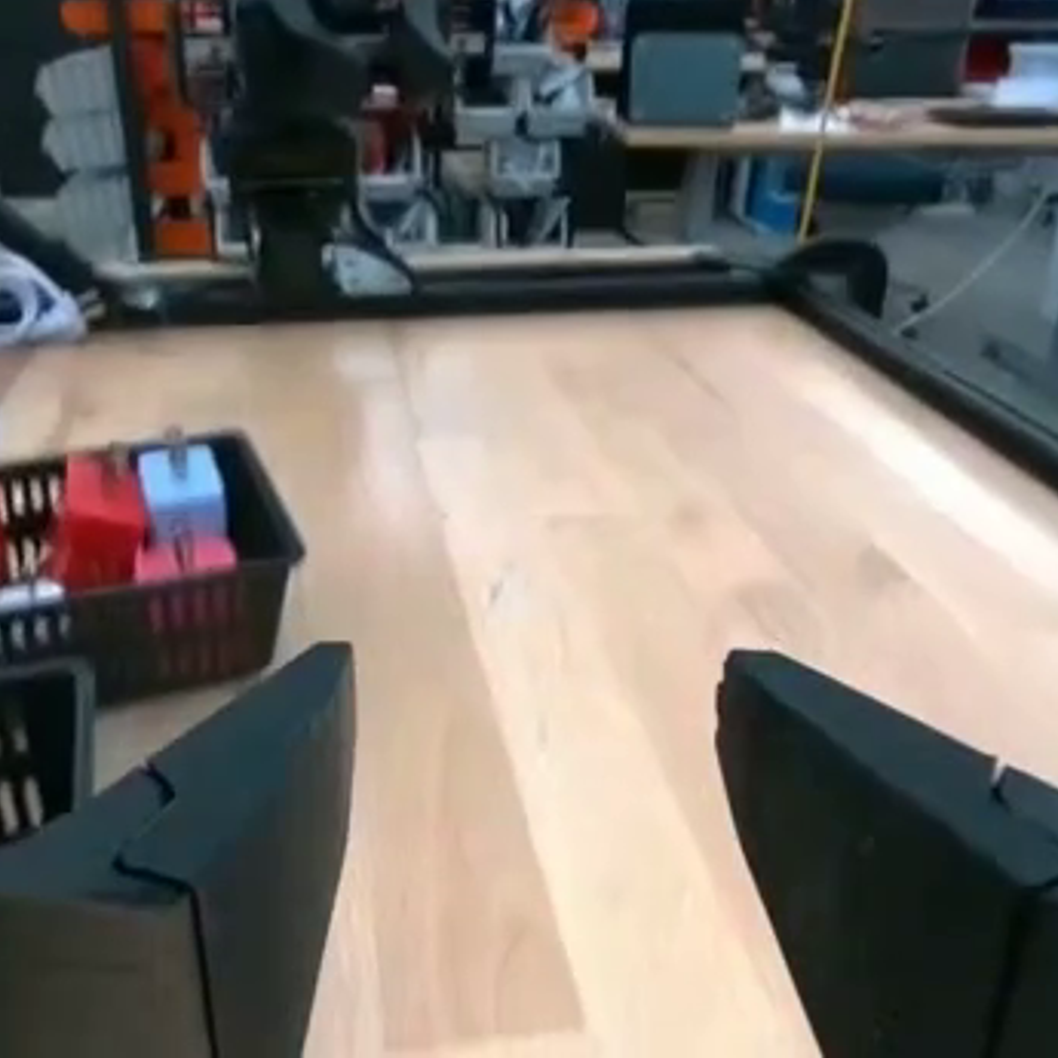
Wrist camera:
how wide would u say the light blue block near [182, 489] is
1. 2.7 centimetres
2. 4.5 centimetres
1
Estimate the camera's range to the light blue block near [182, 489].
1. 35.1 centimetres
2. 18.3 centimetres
1
